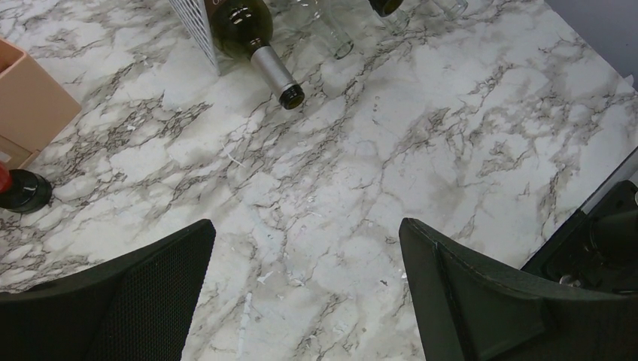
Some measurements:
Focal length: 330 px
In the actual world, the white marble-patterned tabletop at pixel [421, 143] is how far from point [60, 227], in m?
0.410 metres

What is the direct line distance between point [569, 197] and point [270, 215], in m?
0.390 metres

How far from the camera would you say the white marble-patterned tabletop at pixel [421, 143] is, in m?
0.415 metres

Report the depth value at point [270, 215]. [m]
0.357 metres

